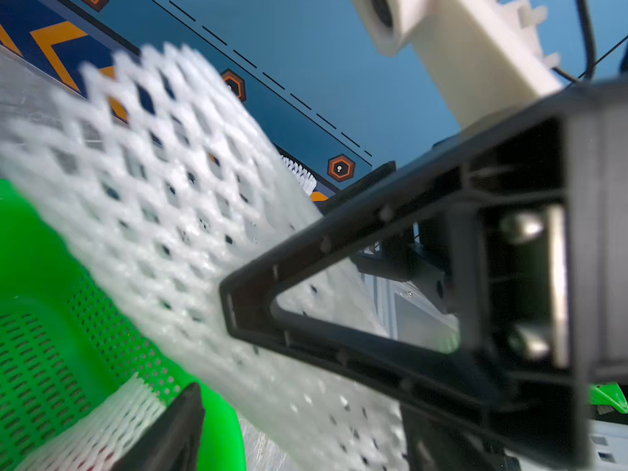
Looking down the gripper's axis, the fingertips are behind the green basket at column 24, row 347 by 98 millimetres.
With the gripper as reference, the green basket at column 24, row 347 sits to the left.
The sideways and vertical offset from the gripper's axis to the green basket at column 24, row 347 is 217 millimetres left and 84 millimetres down.
